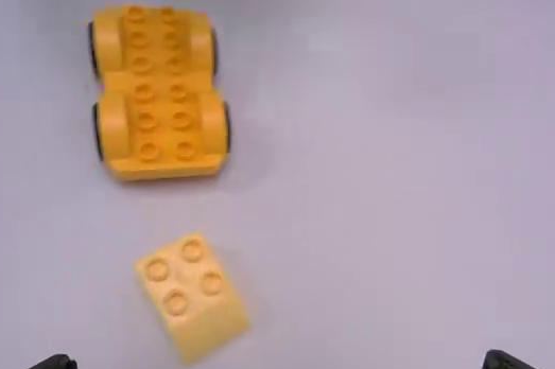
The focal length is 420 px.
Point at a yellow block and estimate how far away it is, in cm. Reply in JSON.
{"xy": [195, 299], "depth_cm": 16.8}
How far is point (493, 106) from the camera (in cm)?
27.9
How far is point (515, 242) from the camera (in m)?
0.243
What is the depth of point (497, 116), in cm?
27.7
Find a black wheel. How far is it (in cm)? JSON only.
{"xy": [94, 111], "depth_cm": 18.1}
